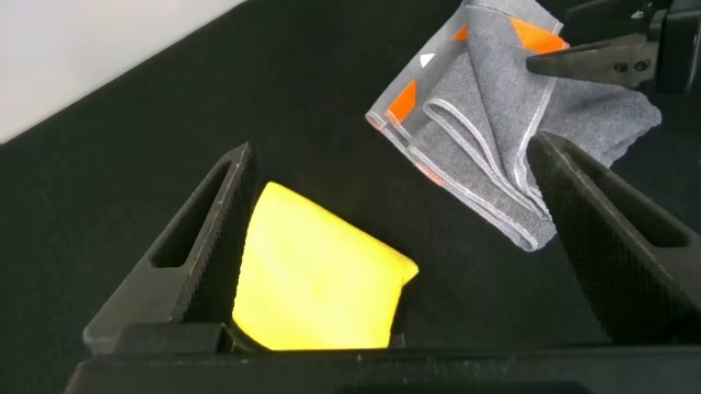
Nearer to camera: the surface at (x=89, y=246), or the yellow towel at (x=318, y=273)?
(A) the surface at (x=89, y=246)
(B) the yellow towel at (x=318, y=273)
B
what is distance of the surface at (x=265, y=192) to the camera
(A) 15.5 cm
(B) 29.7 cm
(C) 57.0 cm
B
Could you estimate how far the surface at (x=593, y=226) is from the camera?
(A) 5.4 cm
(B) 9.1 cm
B
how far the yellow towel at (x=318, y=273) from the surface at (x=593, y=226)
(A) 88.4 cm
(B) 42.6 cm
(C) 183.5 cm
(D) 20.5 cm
D
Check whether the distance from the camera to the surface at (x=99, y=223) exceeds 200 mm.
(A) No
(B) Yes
B
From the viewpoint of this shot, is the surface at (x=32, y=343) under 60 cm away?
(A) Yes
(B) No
A
